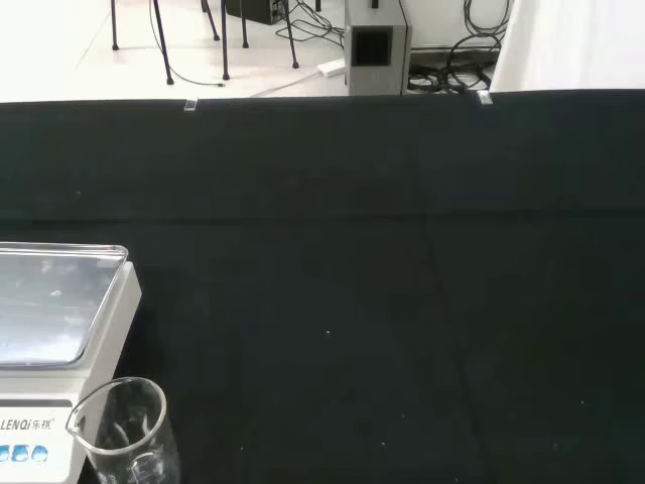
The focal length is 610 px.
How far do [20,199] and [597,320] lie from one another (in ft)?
2.375

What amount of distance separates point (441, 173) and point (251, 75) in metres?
1.757

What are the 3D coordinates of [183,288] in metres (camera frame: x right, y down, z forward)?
(-0.160, 0.052, 0.696)

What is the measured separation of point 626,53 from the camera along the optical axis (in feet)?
4.516

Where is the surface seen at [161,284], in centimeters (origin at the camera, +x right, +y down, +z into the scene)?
(-18.6, 4.8, 70.1)

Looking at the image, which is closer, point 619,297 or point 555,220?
point 619,297

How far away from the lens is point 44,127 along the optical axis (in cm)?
96.0

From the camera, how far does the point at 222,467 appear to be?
1.753 ft

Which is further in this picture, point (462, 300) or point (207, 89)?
point (207, 89)

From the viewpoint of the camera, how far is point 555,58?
1.664 metres

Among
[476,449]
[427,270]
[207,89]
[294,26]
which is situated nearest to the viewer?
[476,449]

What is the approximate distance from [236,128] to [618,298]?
59.1 cm

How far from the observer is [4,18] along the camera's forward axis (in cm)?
288.1

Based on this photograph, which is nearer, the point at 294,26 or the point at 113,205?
the point at 113,205

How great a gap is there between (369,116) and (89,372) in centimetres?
62.3

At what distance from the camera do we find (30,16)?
2896 mm

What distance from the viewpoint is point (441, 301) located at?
68.4 centimetres

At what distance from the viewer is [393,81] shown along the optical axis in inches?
84.38

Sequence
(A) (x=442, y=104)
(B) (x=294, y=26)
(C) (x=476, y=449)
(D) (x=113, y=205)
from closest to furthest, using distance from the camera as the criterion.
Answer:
(C) (x=476, y=449), (D) (x=113, y=205), (A) (x=442, y=104), (B) (x=294, y=26)

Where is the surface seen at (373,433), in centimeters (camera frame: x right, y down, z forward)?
(4.3, 17.2, 56.0)

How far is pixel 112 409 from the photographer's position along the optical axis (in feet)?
1.624

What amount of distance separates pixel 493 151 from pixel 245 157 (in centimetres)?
36.8

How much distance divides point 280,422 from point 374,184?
395mm
